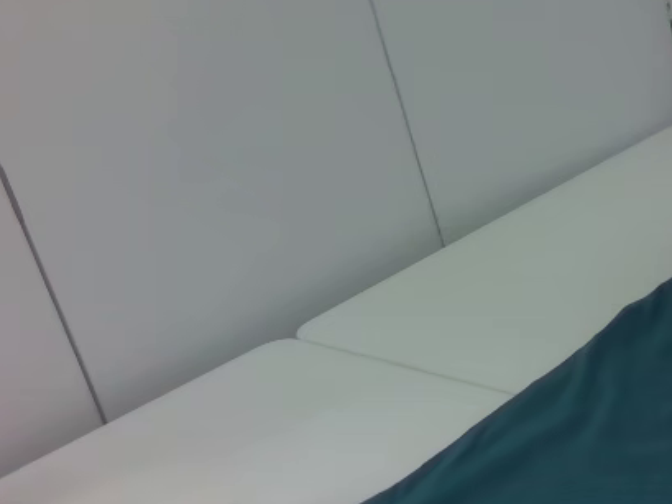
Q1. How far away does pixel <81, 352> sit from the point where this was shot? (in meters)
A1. roughly 0.883 meters

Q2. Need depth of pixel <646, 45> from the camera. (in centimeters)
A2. roughly 114.9 centimeters

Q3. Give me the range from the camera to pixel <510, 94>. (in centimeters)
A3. roughly 107.2 centimeters

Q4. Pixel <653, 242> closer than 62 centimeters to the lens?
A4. no

